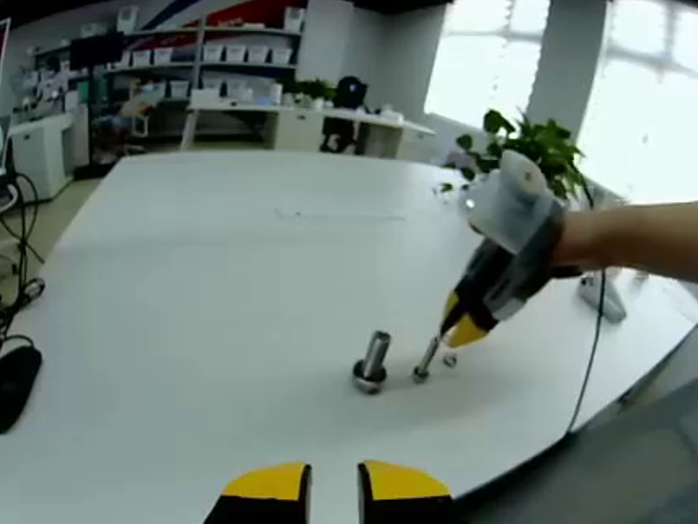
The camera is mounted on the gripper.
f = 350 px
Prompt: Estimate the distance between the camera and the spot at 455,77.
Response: 373 centimetres

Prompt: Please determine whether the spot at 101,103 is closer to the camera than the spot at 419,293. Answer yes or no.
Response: no

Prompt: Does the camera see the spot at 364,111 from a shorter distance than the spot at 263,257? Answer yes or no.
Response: no

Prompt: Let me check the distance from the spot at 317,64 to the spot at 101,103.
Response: 310 centimetres

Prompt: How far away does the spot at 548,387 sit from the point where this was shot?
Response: 39 centimetres

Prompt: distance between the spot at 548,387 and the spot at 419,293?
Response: 24 centimetres

